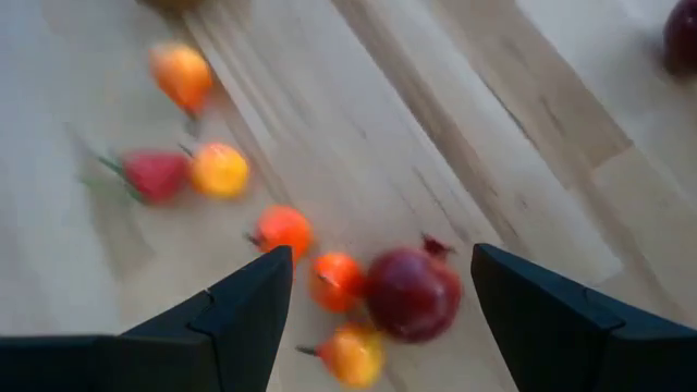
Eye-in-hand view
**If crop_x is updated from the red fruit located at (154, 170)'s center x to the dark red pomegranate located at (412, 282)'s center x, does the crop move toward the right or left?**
right

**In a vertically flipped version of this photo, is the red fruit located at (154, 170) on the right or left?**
left

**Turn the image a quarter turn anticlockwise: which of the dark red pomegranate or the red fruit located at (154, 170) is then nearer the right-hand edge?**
the dark red pomegranate

